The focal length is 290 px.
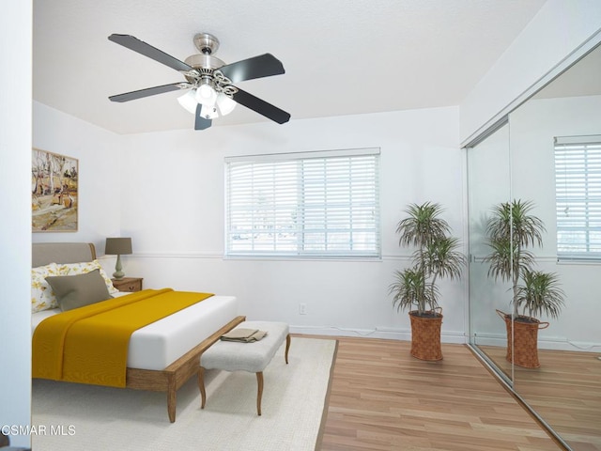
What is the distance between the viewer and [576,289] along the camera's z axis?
164 centimetres

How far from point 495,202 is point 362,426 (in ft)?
7.07

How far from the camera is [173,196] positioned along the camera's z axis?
4168 mm

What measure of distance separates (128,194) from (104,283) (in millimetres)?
1772

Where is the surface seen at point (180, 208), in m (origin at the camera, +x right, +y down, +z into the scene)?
(-1.70, -0.25, 4.14)

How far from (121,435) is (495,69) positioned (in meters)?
3.92

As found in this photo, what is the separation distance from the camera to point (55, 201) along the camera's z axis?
3.43m

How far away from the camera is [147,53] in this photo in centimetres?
164

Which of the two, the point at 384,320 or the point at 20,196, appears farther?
the point at 384,320

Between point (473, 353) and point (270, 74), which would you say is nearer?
point (270, 74)

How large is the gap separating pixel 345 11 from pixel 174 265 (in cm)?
364

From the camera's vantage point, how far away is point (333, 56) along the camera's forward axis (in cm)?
241

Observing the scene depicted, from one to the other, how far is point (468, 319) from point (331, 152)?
8.36ft

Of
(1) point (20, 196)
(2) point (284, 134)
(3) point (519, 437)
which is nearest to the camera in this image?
(1) point (20, 196)

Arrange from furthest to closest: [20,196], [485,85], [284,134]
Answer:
[284,134]
[485,85]
[20,196]

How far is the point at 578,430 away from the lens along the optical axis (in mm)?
1656

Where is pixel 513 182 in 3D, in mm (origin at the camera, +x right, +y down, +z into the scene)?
(1639, -329, 2246)

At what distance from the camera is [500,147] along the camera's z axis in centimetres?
255

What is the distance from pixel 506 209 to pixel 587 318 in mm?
1033

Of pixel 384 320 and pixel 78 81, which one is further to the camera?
pixel 384 320

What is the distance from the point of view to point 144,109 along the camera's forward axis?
11.3ft

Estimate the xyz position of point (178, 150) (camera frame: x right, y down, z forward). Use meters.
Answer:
(-1.73, -1.06, 4.16)

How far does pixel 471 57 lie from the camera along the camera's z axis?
2.43m
